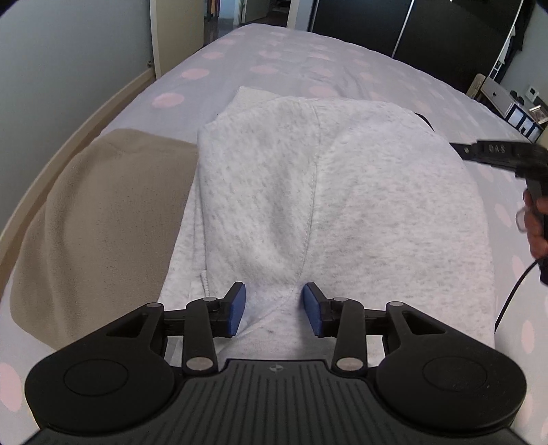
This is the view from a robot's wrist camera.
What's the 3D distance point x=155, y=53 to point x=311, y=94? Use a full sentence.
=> In the real scene, point x=155, y=53 and point x=311, y=94 are separated by 47.7 in, point to point.
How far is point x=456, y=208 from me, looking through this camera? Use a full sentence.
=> As far as I can tell, point x=456, y=208 is 6.5 in from the camera.
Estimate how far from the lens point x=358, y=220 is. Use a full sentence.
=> Point x=358, y=220 has a depth from the camera of 6.1 in.
